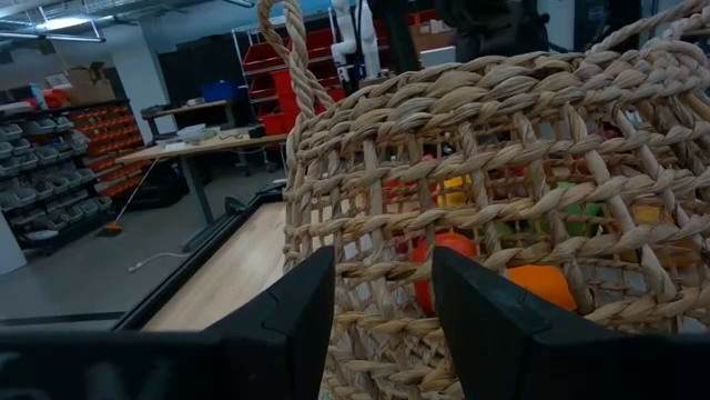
* **jaw tip to the basket seen at (521,111) distance:** 89 mm
